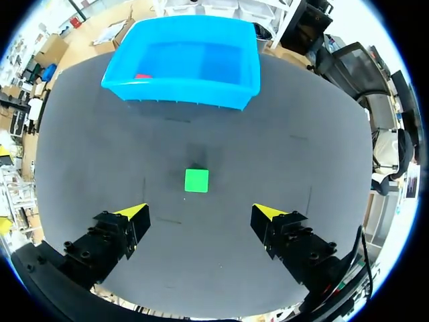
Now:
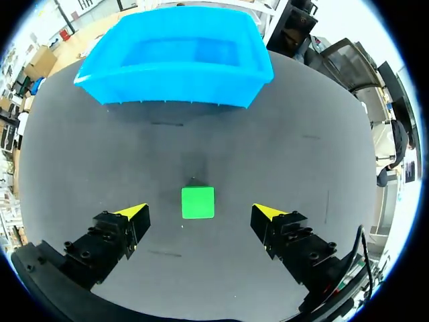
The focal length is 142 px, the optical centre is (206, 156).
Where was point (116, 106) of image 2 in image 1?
[135, 103]
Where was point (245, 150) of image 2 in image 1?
[238, 144]
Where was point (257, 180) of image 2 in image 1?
[245, 169]
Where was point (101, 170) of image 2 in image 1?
[122, 154]
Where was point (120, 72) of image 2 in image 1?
[141, 81]
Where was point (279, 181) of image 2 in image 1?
[264, 172]
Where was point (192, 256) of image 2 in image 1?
[189, 225]
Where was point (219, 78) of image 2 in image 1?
[218, 89]
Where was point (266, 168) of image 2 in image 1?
[254, 160]
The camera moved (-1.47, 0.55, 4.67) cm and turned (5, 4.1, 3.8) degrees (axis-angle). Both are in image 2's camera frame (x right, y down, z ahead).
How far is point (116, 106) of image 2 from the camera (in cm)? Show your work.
Match in image 1: (135, 103)
Lens distortion: too large to triangulate
Depth ≈ 16.1 cm
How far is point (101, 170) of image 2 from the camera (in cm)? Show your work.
Match in image 1: (122, 154)
Lens distortion: too large to triangulate
Depth ≈ 14.6 cm
